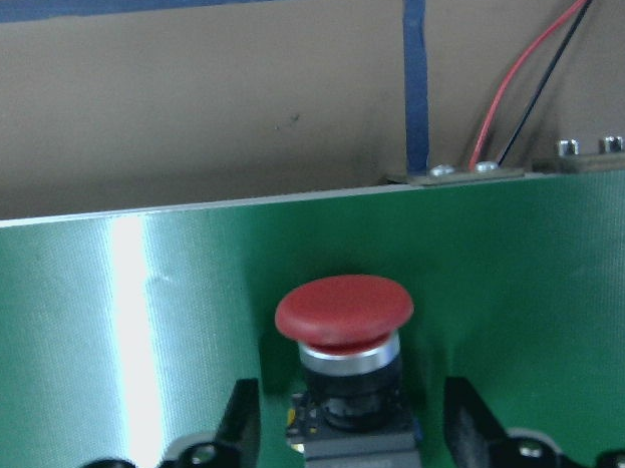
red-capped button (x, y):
(343, 312)
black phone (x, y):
black phone not visible
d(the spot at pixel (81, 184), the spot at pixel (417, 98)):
6.4 in
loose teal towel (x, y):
can't see any loose teal towel
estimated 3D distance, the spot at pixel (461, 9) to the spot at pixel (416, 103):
1.8 in
